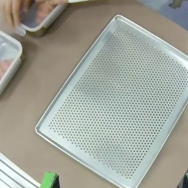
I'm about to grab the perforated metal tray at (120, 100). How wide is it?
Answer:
31.1 centimeters
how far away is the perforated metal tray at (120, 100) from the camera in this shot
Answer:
58.5 centimeters
